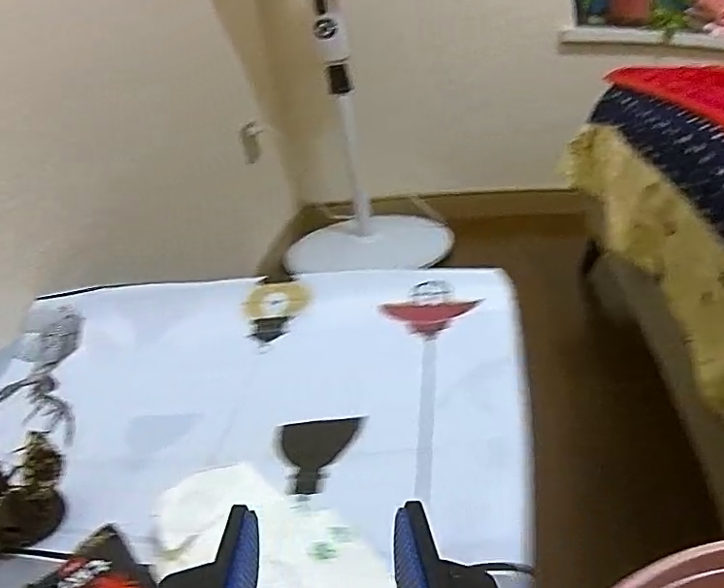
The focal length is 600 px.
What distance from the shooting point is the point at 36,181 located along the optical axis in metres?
0.604

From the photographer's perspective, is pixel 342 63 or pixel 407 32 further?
pixel 407 32

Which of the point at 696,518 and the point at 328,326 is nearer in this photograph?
the point at 328,326

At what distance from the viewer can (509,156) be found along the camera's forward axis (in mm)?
1505

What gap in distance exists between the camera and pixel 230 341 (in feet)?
1.599

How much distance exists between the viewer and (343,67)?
125.1 cm

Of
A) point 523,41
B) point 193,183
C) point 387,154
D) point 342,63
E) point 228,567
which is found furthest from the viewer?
point 387,154

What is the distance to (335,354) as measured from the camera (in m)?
0.444

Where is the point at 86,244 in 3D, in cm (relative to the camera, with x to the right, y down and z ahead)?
(-34.5, -7.2, 70.0)

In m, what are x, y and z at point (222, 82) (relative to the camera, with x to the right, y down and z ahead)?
(-0.280, -0.446, 1.168)

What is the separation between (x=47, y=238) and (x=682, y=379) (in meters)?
0.747

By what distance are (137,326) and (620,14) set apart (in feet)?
5.270

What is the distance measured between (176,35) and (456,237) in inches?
33.40

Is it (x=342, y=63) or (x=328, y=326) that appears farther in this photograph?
(x=342, y=63)

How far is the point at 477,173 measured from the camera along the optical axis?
1530 millimetres

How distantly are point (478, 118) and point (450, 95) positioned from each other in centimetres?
9.3

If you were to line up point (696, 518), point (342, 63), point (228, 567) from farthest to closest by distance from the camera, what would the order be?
1. point (342, 63)
2. point (696, 518)
3. point (228, 567)

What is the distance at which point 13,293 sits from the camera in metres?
0.555

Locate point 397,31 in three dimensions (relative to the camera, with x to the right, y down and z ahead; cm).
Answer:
(9.4, -65.3, 137.7)

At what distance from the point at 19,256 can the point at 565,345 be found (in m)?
0.905

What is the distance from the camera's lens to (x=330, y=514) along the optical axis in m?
0.278

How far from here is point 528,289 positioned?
4.121 ft

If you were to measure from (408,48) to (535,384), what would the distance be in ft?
2.912
